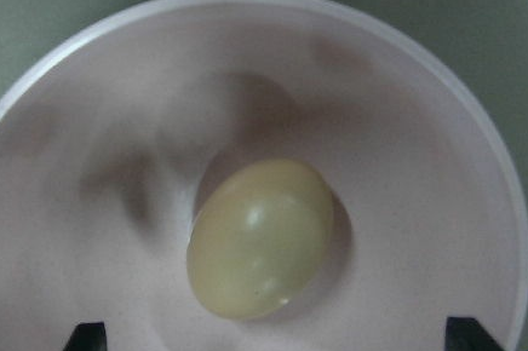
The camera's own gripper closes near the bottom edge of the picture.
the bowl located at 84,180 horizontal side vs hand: Left
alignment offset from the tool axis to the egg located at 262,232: 0.2cm left, then 2.6cm up
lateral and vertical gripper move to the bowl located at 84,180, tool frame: 6.1cm left, then 3.9cm up
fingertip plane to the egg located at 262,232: 1.4cm
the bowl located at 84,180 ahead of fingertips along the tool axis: 3.1cm
